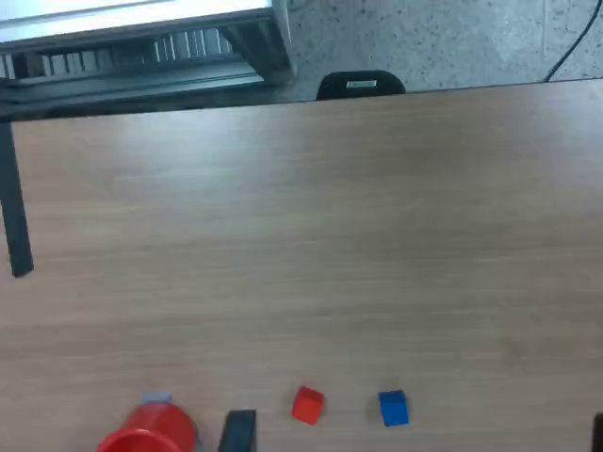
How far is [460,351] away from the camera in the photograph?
23.74 inches

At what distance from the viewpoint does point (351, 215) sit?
0.58 metres

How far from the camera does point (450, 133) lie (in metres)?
0.56

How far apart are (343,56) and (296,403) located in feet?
2.91

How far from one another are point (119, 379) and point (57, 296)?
0.358 ft

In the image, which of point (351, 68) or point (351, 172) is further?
point (351, 68)

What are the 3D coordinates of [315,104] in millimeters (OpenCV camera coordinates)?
(14, -121, 563)

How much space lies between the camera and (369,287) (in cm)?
59.4

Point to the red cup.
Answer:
[146,434]

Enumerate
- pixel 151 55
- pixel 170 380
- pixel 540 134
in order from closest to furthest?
1. pixel 540 134
2. pixel 170 380
3. pixel 151 55

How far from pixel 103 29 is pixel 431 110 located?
1.023ft

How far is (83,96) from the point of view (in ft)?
3.87

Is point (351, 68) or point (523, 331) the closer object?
point (523, 331)

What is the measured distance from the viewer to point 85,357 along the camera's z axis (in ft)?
2.01

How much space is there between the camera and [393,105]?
562mm

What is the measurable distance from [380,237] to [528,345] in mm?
191

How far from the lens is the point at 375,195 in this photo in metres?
0.58

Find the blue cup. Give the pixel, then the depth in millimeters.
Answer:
[155, 400], 620 millimeters

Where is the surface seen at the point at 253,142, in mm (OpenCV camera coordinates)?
(-46, -85, 571)
